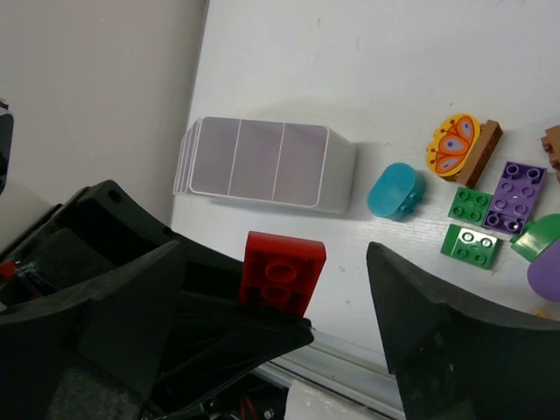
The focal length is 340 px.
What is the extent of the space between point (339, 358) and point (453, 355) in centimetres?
37.4

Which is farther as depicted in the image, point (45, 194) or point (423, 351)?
point (45, 194)

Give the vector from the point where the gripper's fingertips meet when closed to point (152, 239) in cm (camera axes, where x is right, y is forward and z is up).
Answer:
(-6.0, 1.7, 0.4)

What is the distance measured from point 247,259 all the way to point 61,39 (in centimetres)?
64.2

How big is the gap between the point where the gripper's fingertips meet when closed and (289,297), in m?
0.022

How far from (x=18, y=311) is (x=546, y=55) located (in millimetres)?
422

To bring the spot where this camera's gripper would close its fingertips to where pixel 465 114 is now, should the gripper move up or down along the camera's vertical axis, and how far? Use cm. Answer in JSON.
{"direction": "up", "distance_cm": 10.9}

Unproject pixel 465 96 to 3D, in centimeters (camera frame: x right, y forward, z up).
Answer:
(18.7, 35.9, 11.7)

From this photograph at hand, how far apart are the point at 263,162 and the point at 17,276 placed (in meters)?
0.339

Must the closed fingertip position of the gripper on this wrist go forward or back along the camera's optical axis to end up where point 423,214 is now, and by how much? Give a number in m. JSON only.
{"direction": "forward", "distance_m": 0.221}

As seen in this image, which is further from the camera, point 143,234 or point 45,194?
point 45,194

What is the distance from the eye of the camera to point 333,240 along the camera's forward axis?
43.6 centimetres

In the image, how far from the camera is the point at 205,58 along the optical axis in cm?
68.7

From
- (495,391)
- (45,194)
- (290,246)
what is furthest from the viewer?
(45,194)

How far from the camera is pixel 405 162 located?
39.1cm

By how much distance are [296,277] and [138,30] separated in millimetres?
708

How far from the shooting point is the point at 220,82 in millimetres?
640

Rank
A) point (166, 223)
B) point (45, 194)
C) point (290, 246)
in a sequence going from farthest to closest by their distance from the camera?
point (166, 223) > point (45, 194) > point (290, 246)

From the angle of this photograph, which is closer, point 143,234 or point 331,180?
point 143,234

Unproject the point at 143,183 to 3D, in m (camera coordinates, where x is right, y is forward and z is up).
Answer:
(-0.291, 0.689, 0.049)

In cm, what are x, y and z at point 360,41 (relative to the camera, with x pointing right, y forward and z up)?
(9.7, 45.3, 22.0)

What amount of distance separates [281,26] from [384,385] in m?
0.537

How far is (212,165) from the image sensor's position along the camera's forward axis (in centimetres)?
43.7

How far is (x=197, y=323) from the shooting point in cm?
14.9

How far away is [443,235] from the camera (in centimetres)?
35.3

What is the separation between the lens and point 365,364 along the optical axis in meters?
0.393

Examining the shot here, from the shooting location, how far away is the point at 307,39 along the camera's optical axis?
1.689 feet
